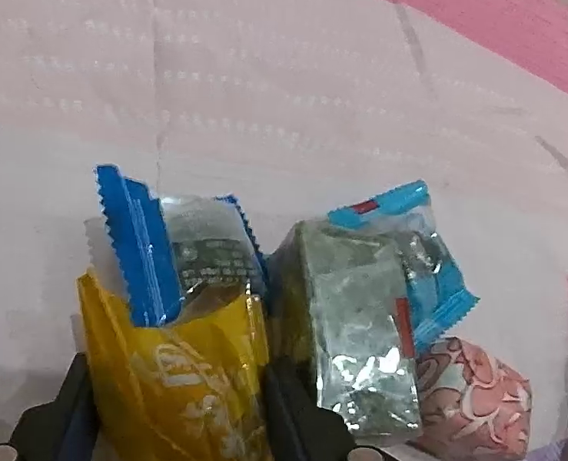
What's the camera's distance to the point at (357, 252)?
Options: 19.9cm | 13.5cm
13.5cm
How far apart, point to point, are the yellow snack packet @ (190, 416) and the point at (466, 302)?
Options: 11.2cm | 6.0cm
11.2cm
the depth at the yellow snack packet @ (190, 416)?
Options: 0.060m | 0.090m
0.090m
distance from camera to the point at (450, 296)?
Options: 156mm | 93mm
156mm
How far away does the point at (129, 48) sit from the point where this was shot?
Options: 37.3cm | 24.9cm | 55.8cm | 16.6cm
16.6cm
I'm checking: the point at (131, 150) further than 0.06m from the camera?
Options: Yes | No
Yes
